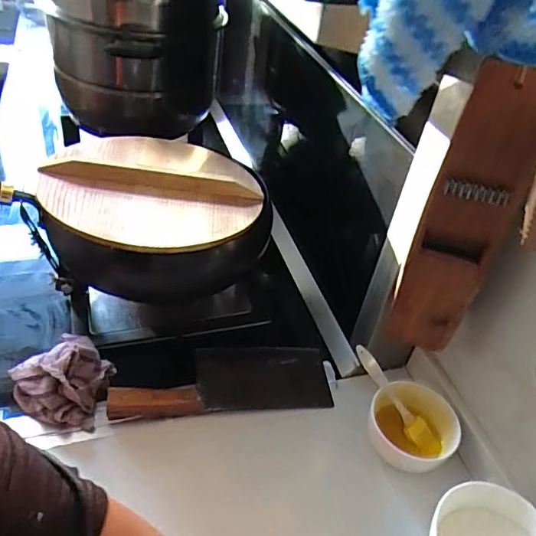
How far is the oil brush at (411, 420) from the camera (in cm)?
61.6
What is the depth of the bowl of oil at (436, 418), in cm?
60.5
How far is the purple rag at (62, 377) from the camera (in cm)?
60.6
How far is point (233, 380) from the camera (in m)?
0.632
